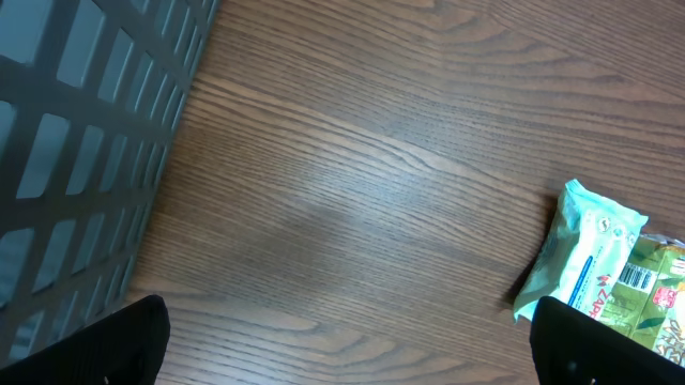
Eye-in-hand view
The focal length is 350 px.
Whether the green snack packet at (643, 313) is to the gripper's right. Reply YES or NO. YES
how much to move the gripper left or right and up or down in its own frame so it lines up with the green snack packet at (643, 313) right by 27.4 centimeters, down by 16.5 centimeters
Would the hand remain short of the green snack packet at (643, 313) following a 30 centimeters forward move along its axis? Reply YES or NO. NO
